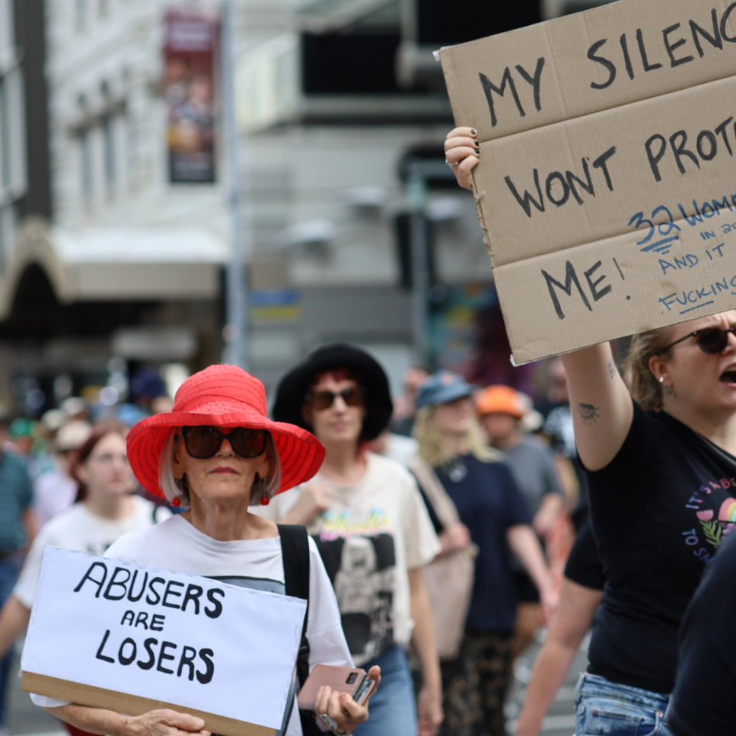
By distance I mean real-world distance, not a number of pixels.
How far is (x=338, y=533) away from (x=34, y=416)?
33.8m

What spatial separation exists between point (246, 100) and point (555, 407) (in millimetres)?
15054

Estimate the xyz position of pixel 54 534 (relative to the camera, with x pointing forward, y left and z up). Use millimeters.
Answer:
(6506, 1289, -685)

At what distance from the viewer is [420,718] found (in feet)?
18.1

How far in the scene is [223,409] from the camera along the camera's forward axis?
3726 mm

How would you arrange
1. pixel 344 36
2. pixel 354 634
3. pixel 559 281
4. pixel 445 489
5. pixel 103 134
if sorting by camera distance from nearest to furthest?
pixel 559 281 < pixel 354 634 < pixel 445 489 < pixel 344 36 < pixel 103 134

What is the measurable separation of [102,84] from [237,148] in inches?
356

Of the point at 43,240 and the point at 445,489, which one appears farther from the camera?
the point at 43,240

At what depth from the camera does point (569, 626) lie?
426 centimetres

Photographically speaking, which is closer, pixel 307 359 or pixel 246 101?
pixel 307 359

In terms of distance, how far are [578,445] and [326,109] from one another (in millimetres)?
20671

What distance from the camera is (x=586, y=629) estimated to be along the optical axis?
425cm

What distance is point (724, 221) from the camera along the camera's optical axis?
3209mm

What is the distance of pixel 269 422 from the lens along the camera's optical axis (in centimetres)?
377

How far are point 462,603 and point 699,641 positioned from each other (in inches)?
186

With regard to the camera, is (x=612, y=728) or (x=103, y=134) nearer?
(x=612, y=728)

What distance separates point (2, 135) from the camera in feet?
145

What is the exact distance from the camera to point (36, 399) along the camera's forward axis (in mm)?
41903

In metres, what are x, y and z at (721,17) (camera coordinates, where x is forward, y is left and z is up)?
(3.26, -0.73, 0.72)

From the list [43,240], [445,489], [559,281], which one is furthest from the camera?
[43,240]

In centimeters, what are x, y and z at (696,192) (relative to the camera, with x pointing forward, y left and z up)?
(322, -67, 36)

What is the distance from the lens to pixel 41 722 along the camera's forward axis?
33.8 ft

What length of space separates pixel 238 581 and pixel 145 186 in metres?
28.1
